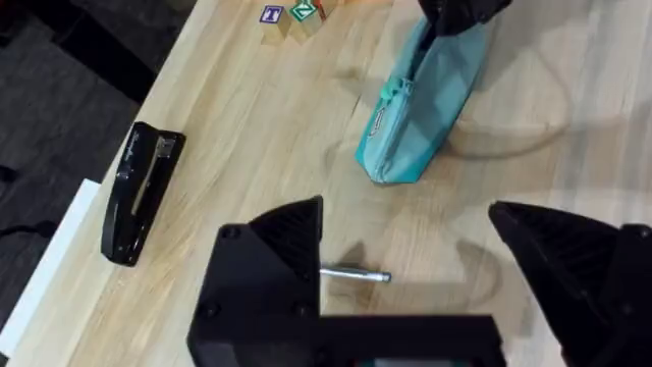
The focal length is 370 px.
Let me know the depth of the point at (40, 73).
206.9 cm.
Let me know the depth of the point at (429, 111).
36.5 cm.
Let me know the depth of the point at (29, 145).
189.9 cm.
